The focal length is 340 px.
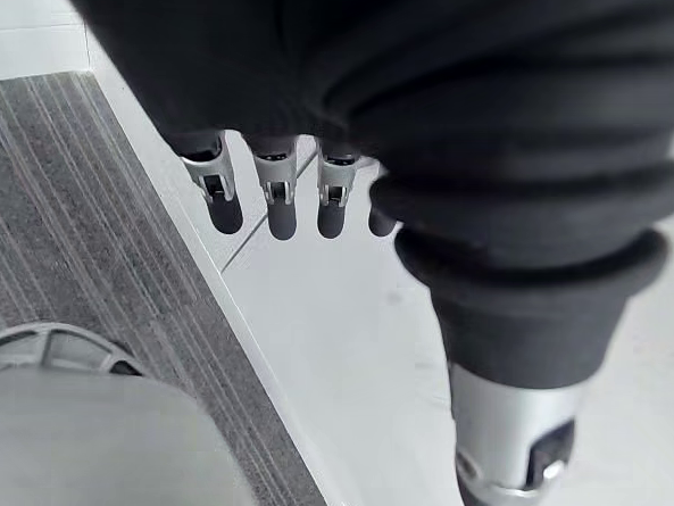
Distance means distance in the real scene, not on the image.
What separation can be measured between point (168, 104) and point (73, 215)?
0.55 meters

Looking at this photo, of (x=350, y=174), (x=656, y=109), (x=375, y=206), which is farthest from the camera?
(x=350, y=174)

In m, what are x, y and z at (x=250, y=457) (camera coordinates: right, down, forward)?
(-0.142, 0.337, 0.565)

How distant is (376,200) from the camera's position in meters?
0.07

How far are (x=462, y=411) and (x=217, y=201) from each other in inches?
5.40

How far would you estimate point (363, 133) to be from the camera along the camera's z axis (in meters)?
0.06

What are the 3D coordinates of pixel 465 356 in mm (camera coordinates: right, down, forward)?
(23, 19, 60)

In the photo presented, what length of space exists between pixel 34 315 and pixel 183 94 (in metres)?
0.55

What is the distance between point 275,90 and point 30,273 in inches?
22.45

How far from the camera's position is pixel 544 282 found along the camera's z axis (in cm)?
4.9

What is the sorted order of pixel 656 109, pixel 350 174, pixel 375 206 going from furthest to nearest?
pixel 350 174
pixel 375 206
pixel 656 109

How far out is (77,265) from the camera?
0.50 meters

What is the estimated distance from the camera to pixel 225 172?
0.489 feet

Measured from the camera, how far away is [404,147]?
0.06 meters

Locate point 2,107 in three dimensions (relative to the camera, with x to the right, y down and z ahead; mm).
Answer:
(-464, -202, 497)

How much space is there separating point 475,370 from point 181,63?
0.07 metres

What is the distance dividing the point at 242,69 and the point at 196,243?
53.0cm

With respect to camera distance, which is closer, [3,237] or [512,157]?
[512,157]

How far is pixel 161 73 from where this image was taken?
0.07 metres

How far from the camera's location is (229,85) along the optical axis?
66 millimetres

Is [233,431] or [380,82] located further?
[233,431]

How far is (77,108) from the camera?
54.4 centimetres

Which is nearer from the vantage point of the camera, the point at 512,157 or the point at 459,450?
the point at 512,157
